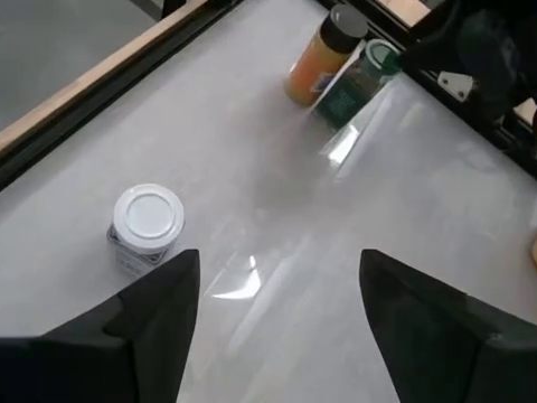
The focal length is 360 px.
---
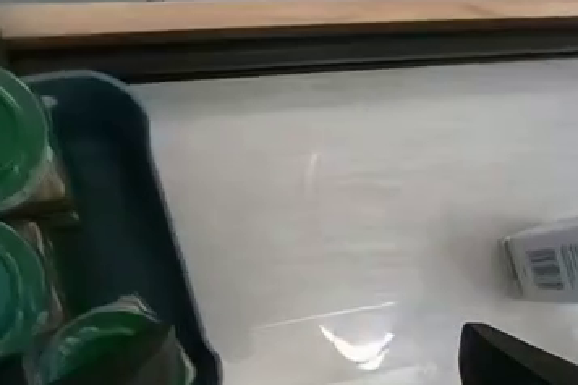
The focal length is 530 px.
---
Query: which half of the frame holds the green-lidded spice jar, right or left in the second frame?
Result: left
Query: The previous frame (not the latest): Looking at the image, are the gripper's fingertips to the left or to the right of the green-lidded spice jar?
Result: left
